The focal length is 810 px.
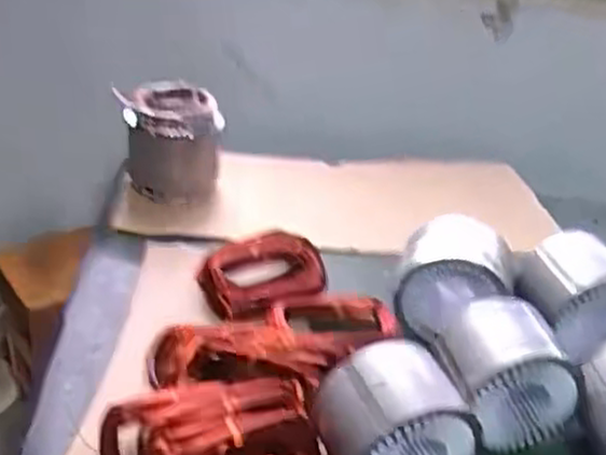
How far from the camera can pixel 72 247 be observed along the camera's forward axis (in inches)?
63.52

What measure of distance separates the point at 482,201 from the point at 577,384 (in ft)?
1.825

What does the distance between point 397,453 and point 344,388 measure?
0.088 meters

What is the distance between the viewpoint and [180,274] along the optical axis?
1.214 m

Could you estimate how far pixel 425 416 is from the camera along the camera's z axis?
2.707ft

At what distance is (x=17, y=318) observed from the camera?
5.871ft

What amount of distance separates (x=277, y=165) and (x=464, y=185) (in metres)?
0.338

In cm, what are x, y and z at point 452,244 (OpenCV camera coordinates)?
(20.3, 2.3, 110.9)

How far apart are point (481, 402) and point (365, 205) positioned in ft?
1.831

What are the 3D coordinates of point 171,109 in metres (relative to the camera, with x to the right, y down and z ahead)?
(-0.210, -0.189, 1.300)

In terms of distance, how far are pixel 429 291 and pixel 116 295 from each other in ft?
1.404

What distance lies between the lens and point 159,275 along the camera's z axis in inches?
48.18

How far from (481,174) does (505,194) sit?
0.193 ft

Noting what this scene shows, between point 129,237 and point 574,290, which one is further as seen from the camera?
point 129,237

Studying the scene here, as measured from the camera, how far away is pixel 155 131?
1.300 m

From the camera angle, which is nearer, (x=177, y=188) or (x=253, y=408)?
(x=253, y=408)

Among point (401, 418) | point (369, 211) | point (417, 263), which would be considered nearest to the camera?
point (401, 418)

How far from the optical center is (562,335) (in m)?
1.117

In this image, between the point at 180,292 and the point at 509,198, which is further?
the point at 509,198

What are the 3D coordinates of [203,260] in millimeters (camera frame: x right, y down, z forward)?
(-151, 50, 1219)

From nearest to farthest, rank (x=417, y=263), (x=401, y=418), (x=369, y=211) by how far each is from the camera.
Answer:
(x=401, y=418) → (x=417, y=263) → (x=369, y=211)

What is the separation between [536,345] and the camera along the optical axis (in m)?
0.922

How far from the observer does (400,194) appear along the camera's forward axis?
143.7 cm
